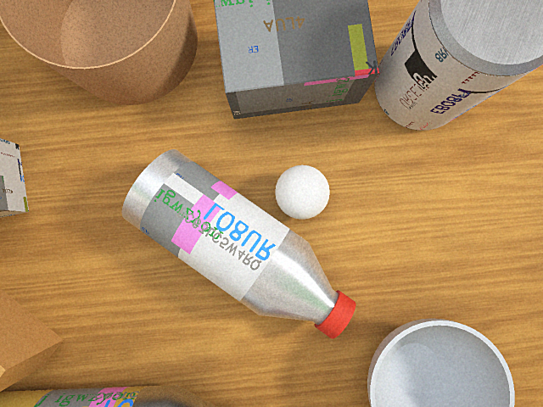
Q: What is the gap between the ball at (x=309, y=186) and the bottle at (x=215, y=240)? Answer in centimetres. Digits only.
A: 0.9
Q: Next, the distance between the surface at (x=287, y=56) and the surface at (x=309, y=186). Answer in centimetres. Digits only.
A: 8.7
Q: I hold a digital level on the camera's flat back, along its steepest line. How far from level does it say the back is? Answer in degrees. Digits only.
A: 4
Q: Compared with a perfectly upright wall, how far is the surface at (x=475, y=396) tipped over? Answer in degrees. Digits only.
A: 30
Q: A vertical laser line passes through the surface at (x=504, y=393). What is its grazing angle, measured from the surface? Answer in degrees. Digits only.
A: 5
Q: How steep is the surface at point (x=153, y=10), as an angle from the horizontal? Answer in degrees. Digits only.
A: 0
